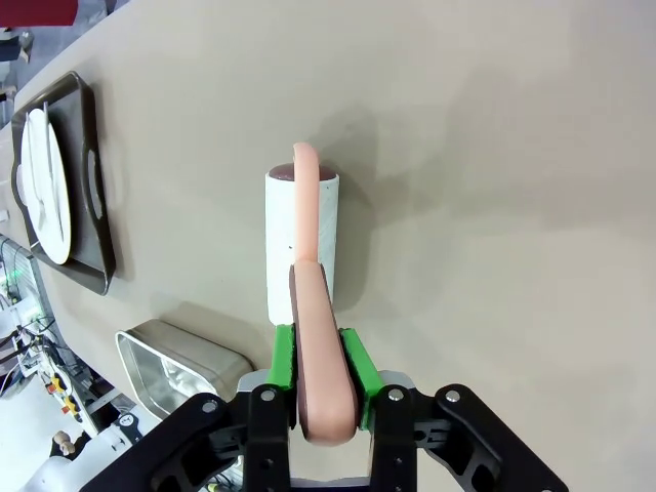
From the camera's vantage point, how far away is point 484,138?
18.6 cm

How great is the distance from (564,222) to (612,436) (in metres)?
0.17

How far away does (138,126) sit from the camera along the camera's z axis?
323mm

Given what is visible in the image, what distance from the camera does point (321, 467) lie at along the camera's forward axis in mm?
356

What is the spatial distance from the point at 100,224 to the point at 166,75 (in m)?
0.21

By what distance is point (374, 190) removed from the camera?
0.23 m

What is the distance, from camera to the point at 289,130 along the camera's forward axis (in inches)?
9.60

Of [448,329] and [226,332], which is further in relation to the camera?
[226,332]

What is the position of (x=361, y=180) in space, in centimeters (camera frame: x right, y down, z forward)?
(2.0, -4.6, 23.1)

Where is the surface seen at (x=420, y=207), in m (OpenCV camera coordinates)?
(0.055, -0.027, 0.218)

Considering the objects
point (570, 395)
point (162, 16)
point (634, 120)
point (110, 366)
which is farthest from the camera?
point (110, 366)

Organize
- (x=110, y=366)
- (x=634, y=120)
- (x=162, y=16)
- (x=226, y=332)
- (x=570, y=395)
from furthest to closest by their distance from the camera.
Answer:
(x=110, y=366) → (x=226, y=332) → (x=162, y=16) → (x=570, y=395) → (x=634, y=120)

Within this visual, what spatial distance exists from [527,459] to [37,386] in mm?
3559

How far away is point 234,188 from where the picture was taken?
28.5 cm

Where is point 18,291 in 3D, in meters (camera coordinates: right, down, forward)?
(-1.854, 0.229, 1.661)

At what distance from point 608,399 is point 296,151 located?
255mm

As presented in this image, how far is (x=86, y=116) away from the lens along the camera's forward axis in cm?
33.8

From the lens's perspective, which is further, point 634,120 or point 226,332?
point 226,332

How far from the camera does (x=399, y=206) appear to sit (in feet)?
0.74

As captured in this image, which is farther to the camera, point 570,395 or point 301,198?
point 570,395

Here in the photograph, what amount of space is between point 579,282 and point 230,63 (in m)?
0.28

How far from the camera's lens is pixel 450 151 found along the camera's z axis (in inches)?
7.80

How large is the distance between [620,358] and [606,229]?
0.287ft
